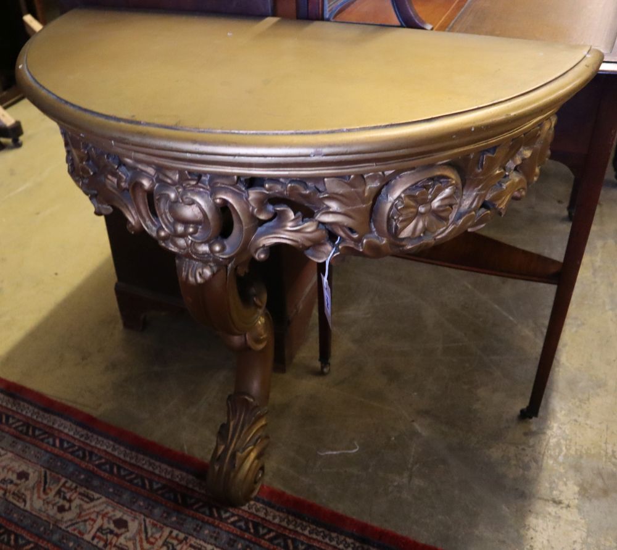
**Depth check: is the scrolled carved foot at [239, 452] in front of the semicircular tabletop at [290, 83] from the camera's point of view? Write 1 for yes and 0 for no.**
0

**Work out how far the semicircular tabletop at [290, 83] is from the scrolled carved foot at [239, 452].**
Best guess: 90.4 centimetres.

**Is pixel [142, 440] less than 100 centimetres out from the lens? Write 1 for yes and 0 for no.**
0

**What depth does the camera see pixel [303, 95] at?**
It's about 159.4 centimetres away.

